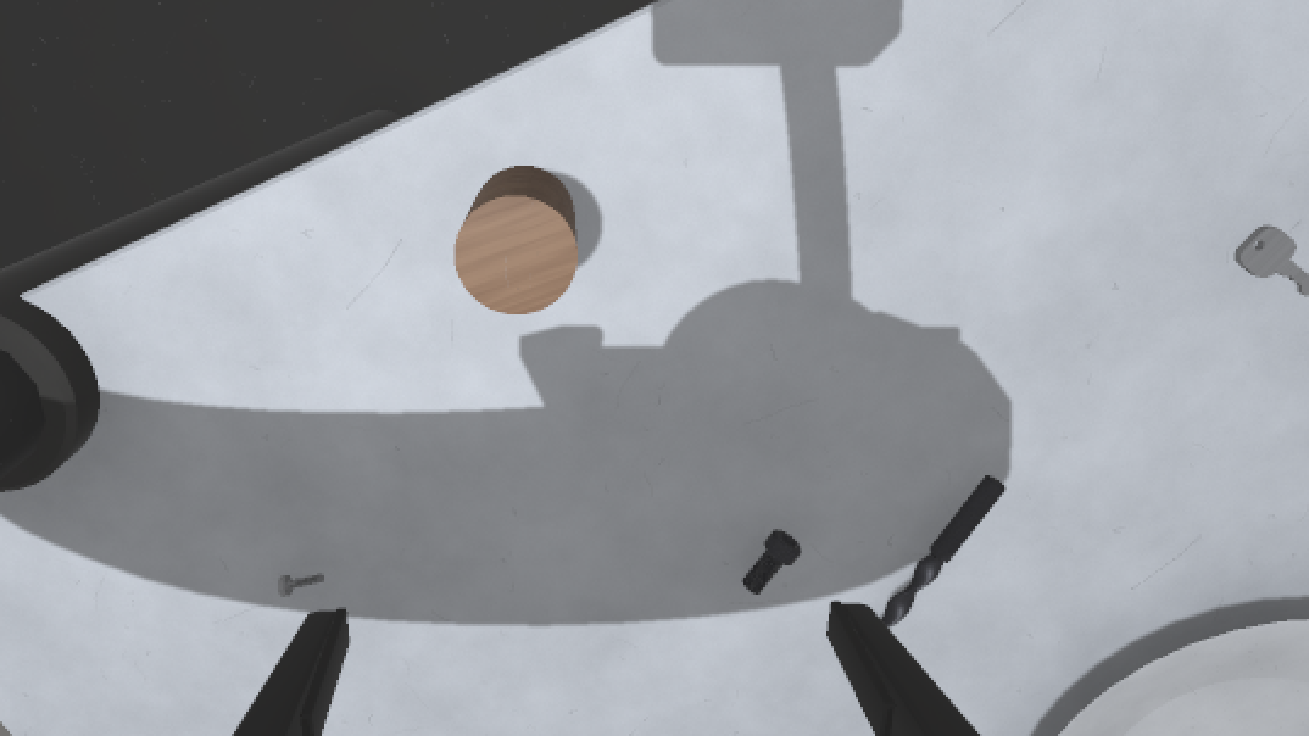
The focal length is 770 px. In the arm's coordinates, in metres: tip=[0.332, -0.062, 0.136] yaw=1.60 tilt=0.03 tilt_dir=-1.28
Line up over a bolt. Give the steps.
Bolt: at (771, 559)
Where the gripper would land: (574, 300)
Gap right in the picture ≈ 0.091 m
Gap up in the picture ≈ -0.123 m
Picture right, in the arm's axes = (cos(yaw), sin(yaw)) = (cos(1.60), sin(1.60)) = (-0.029, 1.000)
Picture up, in the arm's axes = (-sin(yaw), cos(yaw)) = (-1.000, -0.029)
Move = gap right * picture right + gap up * picture up = 0.091 * (-0.029, 1.000) + (-0.123) * (-1.000, -0.029) = (0.120, 0.095) m
New position = tip + move = (0.332, -0.062) + (0.120, 0.095) = (0.452, 0.033) m
Length of the move = sqrt(0.120^2 + 0.095^2) = 0.153 m
Lined up before the move (within 0.02 m)? 0.153 >= 0.02, so no
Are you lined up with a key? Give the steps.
Key: at (1276, 259)
Where the gripper would land: (574, 300)
Gap right in the picture ≈ 0.290 m
Gap up in the picture ≈ 0.020 m
Picture right, in the arm's axes = (cos(yaw), sin(yaw)) = (cos(1.60), sin(1.60)) = (-0.029, 1.000)
Picture up, in the arm's axes = (-sin(yaw), cos(yaw)) = (-1.000, -0.029)
Move = gap right * picture right + gap up * picture up = 0.290 * (-0.029, 1.000) + 0.020 * (-1.000, -0.029) = (-0.028, 0.289) m
New position = tip + move = (0.332, -0.062) + (-0.028, 0.289) = (0.304, 0.227) m
Length of the move = sqrt((-0.028)^2 + 0.289^2) = 0.290 m
Lined up (within 0.02 m)? 0.290 >= 0.02, so no
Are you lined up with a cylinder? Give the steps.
Cylinder: at (517, 242)
Where the gripper would land: (574, 300)
Gap right in the picture ≈ -0.020 m
Gap up in the picture ≈ 0.043 m
Picture right, in the arm's axes = (cos(yaw), sin(yaw)) = (cos(1.60), sin(1.60)) = (-0.029, 1.000)
Picture up, in the arm's axes = (-sin(yaw), cos(yaw)) = (-1.000, -0.029)
Move = gap right * picture right + gap up * picture up = -0.020 * (-0.029, 1.000) + 0.043 * (-1.000, -0.029) = (-0.042, -0.021) m
New position = tip + move = (0.332, -0.062) + (-0.042, -0.021) = (0.290, -0.083) m
Length of the move = sqrt((-0.042)^2 + (-0.021)^2) = 0.047 m
Lined up (within 0.02 m)? 0.047 >= 0.02, so no
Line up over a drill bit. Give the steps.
Drill bit: at (944, 547)
Where the gripper would land: (574, 300)
Gap right in the picture ≈ 0.172 m
Gap up in the picture ≈ -0.118 m
Picture right, in the arm's axes = (cos(yaw), sin(yaw)) = (cos(1.60), sin(1.60)) = (-0.029, 1.000)
Picture up, in the arm's axes = (-sin(yaw), cos(yaw)) = (-1.000, -0.029)
Move = gap right * picture right + gap up * picture up = 0.172 * (-0.029, 1.000) + (-0.118) * (-1.000, -0.029) = (0.113, 0.175) m
New position = tip + move = (0.332, -0.062) + (0.113, 0.175) = (0.445, 0.113) m
Length of the move = sqrt(0.113^2 + 0.175^2) = 0.208 m
Lined up before the move (within 0.02 m)? 0.208 >= 0.02, so no
